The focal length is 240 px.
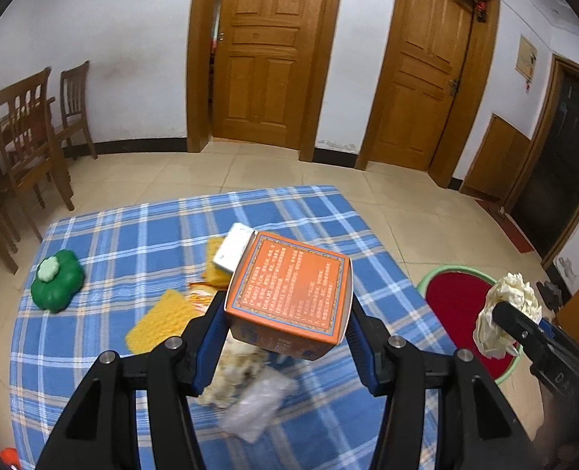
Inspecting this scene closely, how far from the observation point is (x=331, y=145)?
1.73 m

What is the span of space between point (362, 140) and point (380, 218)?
2.264ft

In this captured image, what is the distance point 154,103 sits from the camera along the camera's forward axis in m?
1.43

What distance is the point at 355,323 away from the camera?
0.09 metres

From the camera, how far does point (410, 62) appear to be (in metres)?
1.39

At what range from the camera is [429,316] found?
25.9 centimetres

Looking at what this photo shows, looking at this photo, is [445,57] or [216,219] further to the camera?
[445,57]

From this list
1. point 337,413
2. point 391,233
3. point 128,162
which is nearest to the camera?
point 337,413

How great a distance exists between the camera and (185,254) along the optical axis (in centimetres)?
29.0

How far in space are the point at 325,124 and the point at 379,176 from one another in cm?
60.5

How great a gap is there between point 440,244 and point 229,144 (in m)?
1.78

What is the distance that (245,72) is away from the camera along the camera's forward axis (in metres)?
1.57

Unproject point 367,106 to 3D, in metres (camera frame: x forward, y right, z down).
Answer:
(1.500, 0.561, -0.925)

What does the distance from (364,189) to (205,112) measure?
138.7 centimetres

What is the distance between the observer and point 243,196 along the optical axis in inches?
15.68

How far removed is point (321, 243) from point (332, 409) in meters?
0.22

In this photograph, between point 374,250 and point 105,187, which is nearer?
point 374,250

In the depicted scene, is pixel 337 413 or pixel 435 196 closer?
pixel 337 413

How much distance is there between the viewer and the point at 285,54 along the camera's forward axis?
143.4 centimetres

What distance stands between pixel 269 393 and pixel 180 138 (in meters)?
1.93

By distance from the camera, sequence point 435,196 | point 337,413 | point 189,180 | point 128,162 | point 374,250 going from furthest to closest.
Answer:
point 435,196 > point 128,162 > point 189,180 > point 374,250 > point 337,413

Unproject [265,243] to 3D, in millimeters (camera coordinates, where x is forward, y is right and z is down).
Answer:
(108, -11, 4)

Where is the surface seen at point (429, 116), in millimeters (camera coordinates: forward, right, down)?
(1717, 1271, -1074)
